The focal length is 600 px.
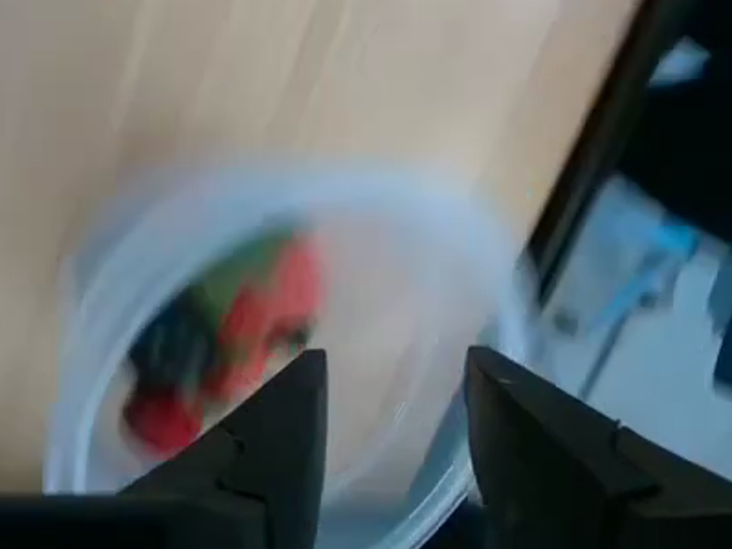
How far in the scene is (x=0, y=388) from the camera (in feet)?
0.530

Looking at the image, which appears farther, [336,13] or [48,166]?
[336,13]

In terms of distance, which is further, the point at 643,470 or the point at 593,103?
the point at 593,103

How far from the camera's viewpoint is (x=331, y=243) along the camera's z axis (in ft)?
0.700

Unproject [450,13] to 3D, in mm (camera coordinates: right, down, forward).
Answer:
(29, -90, 206)

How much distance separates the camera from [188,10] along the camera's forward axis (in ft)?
0.506

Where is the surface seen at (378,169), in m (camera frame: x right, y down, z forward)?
(0.004, -0.037, 0.213)

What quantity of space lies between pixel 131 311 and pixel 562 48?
0.196 metres

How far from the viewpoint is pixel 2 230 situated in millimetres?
147

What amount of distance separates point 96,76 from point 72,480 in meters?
0.119

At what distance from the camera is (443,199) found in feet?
0.780

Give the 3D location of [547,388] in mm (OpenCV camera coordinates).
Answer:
(25, 16, 86)

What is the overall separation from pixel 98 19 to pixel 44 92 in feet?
0.074

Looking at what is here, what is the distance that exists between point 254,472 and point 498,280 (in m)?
0.228

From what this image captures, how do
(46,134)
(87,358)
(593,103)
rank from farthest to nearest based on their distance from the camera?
(593,103) > (87,358) > (46,134)

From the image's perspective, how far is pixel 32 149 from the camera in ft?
0.473

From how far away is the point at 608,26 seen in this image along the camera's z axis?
0.257 metres

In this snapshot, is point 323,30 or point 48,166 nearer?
point 48,166

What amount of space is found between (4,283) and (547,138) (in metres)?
0.215

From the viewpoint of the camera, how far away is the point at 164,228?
173 millimetres

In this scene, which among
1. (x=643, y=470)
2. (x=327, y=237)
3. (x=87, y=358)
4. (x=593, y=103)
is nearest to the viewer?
(x=643, y=470)

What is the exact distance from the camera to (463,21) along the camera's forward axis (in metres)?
0.211

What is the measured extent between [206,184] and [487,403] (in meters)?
0.120
